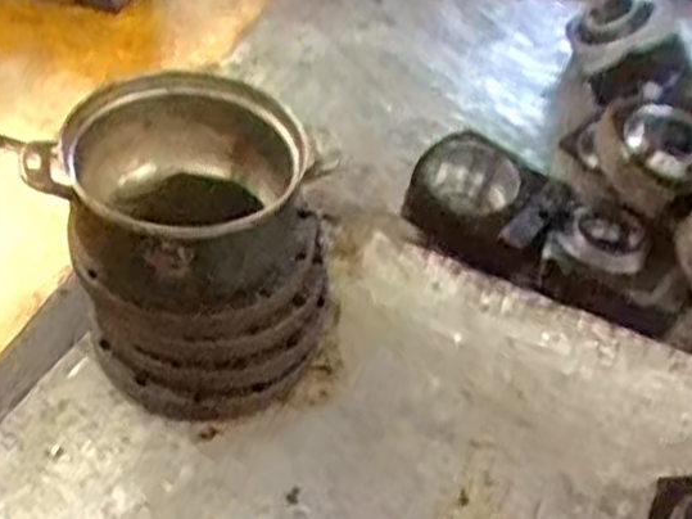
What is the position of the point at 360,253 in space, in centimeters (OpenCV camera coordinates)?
(1.9, -0.8, 127.1)

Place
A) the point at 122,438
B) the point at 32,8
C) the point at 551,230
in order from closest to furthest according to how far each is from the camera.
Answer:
the point at 122,438, the point at 551,230, the point at 32,8

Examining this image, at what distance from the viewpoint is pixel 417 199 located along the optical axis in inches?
54.06

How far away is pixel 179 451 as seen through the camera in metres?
1.035

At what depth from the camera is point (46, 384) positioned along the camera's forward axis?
1076mm

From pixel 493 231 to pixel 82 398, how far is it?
0.590 m

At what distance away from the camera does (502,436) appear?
114.2cm

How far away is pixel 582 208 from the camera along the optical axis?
152.5cm

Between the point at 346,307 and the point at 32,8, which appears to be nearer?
the point at 346,307

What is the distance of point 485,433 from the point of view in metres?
1.136

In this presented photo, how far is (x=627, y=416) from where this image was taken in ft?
3.854

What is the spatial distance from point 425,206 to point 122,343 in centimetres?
52.2

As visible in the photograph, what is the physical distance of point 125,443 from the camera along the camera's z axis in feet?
3.399

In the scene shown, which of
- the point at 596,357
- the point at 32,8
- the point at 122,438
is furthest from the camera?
the point at 32,8

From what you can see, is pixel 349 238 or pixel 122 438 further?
pixel 349 238

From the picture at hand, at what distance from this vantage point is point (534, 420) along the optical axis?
1.174 metres

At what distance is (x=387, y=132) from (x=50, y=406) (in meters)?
0.757

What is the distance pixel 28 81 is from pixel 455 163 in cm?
71.6

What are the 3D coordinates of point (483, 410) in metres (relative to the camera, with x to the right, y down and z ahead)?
(0.164, 0.180, 1.157)

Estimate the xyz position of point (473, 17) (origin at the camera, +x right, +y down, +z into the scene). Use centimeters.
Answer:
(24.7, -47.0, 188.2)

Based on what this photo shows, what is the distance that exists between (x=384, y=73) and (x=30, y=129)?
0.631 m

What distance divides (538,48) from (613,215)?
54.8 cm

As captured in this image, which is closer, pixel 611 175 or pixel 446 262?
pixel 446 262
